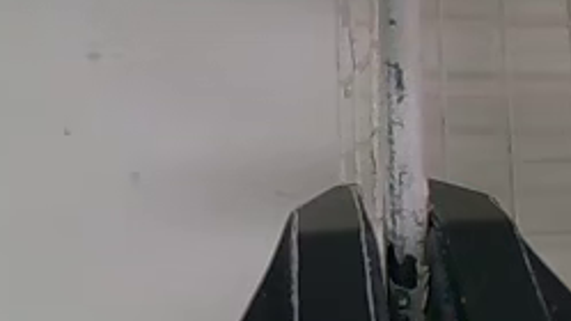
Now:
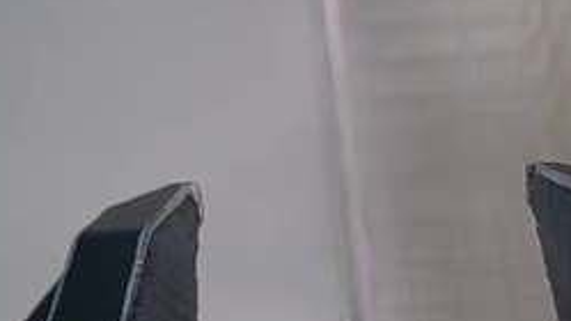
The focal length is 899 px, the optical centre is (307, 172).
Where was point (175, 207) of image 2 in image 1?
on the gripper
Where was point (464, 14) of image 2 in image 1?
out of view
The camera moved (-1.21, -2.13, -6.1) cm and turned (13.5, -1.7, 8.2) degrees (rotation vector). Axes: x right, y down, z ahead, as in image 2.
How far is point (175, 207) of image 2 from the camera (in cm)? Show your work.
In image 1: it moves with the camera, so can't triangulate
Estimated depth ≈ 8.7 cm
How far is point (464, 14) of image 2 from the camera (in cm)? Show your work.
In image 1: out of view, so can't triangulate
Estimated depth ≈ 29.0 cm
